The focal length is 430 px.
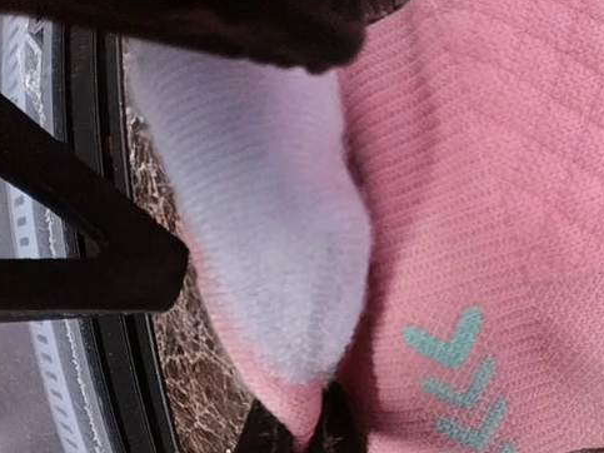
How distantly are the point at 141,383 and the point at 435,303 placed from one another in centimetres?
13.1

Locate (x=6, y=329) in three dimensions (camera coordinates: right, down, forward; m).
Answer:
(-0.204, 0.068, 0.241)

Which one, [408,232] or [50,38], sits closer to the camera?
[408,232]

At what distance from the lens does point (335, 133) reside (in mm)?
62

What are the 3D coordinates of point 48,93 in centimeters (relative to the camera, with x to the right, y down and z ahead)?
(-11.6, -6.3, 16.8)

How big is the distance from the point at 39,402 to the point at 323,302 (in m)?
0.260

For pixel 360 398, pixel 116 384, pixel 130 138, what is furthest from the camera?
pixel 116 384

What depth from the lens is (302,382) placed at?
0.212ft

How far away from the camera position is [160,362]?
0.143 metres

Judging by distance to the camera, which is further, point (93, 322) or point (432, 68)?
point (93, 322)

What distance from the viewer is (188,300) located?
130 millimetres

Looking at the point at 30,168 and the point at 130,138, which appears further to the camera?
the point at 130,138

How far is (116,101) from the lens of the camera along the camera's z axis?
0.464ft

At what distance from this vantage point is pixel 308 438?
0.064m

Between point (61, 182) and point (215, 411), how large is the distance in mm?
92

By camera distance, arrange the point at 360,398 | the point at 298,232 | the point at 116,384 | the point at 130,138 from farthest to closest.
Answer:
the point at 116,384 → the point at 130,138 → the point at 360,398 → the point at 298,232

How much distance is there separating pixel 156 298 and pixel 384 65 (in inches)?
2.24

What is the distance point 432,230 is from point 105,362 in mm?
157

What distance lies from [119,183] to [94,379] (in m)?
0.097

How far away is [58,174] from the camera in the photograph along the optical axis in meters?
0.073

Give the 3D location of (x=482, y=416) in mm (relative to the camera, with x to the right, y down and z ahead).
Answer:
(32, 33, 66)

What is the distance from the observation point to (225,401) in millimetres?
126

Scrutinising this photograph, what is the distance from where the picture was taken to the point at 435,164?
6.7cm
